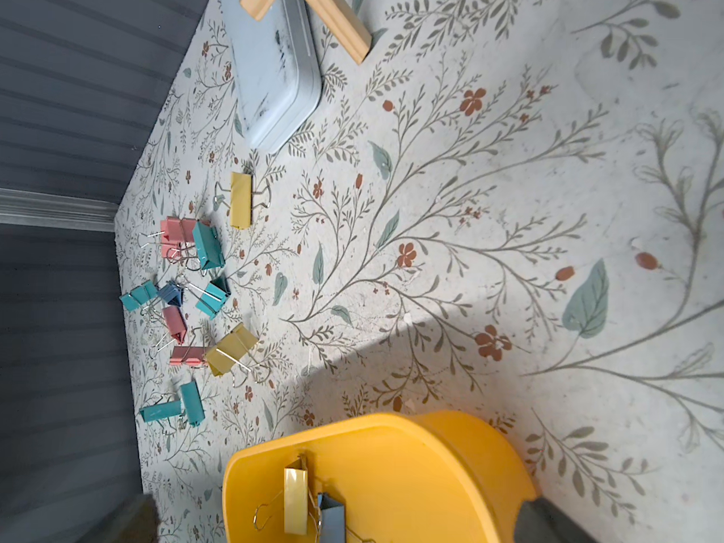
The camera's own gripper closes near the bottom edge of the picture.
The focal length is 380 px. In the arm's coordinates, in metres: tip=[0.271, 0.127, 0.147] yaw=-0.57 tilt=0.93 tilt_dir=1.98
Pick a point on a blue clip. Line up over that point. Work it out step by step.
Blue clip: at (207, 244)
Where the gripper would land: (554, 411)
Offset right in the image ≈ -0.363 m
Offset up in the image ≈ 0.110 m
Image right, in the arm's axes = (cos(yaw), sin(yaw)) = (cos(-0.57), sin(-0.57)) = (0.842, -0.540)
Image up, in the arm's axes = (-sin(yaw), cos(yaw)) = (0.540, 0.842)
Move = offset right · image right + offset up · image up = -0.363 · (0.842, -0.540) + 0.110 · (0.540, 0.842) = (-0.246, 0.289) m
New position = tip + move = (0.271, 0.127) + (-0.246, 0.289) = (0.025, 0.416) m
Distance to move = √((-0.246)² + 0.289²) = 0.380 m
Lined up already (within 0.02 m)? 0.380 ≥ 0.02, so no
